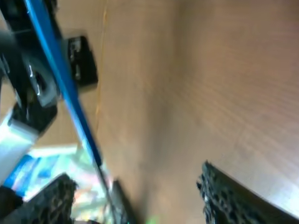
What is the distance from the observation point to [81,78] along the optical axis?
0.802 feet

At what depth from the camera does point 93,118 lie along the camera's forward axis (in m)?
1.019

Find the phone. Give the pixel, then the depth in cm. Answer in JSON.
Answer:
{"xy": [59, 75], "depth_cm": 13.8}

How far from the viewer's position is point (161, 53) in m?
0.455

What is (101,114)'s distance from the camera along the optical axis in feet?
3.137

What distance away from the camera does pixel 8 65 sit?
0.677 ft

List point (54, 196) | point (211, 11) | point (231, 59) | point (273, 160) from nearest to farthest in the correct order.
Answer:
point (54, 196) → point (273, 160) → point (231, 59) → point (211, 11)

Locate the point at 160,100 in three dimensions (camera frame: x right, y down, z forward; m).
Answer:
(0.025, -0.026, 0.464)

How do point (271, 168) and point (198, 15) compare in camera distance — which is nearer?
point (271, 168)

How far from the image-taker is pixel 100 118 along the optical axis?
3.230 ft

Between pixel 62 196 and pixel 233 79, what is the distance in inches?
10.75

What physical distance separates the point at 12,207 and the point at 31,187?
2.395 ft

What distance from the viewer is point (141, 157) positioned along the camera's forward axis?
1.852 feet

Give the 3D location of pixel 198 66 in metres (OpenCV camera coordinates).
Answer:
(0.082, -0.078, 0.354)

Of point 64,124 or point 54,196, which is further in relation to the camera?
point 64,124

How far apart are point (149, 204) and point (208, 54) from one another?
0.403 metres

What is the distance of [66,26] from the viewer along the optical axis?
0.814 meters

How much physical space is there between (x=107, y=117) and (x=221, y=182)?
31.88 inches
